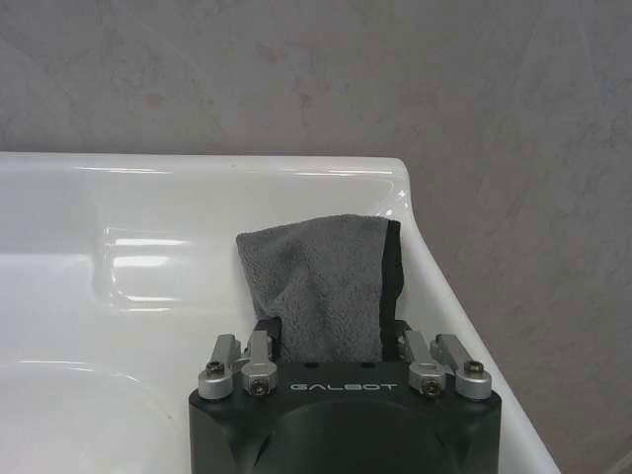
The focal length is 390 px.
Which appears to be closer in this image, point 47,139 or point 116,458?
point 116,458

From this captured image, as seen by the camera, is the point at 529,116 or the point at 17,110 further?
the point at 529,116

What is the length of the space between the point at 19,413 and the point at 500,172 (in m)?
0.370

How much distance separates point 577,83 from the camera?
0.940 feet

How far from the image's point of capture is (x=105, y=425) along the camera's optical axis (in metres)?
0.199

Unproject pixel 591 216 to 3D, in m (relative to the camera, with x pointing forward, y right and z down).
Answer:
(0.368, 0.272, -0.022)

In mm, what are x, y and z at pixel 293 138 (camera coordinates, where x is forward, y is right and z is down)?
(280, -12, -73)

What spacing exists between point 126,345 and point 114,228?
3.16 inches

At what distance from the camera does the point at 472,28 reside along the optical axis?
25.3cm

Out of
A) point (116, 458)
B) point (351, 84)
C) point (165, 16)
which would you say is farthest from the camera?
point (351, 84)

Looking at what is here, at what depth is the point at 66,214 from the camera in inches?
10.09

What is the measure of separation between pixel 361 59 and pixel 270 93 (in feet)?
0.214

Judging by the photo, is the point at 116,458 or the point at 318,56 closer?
the point at 116,458

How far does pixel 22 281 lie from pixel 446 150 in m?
0.320

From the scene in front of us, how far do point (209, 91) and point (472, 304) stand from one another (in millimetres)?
339

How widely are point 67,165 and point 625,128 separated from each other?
0.427 m

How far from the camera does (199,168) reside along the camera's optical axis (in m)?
0.263

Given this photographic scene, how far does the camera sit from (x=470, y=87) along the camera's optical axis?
10.89 inches

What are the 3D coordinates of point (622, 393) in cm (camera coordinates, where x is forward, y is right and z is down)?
(57.7, 47.4, 23.4)

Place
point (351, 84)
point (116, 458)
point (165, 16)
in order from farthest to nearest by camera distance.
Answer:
point (351, 84) → point (165, 16) → point (116, 458)

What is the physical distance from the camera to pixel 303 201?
0.269 metres

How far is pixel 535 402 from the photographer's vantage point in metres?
0.561

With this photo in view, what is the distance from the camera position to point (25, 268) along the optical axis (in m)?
0.262
